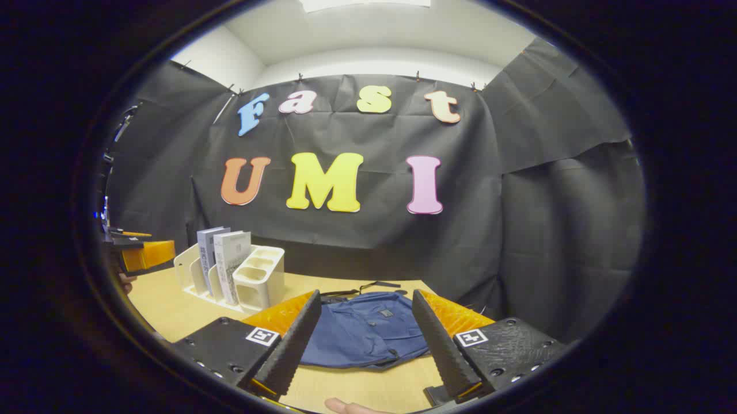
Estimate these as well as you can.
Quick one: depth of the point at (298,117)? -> 86.3 centimetres
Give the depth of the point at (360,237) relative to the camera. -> 83.0 centimetres
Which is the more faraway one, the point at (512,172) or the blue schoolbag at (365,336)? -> the point at (512,172)
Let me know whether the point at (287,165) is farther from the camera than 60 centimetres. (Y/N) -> Y
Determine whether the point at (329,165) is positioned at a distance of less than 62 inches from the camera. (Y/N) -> Y
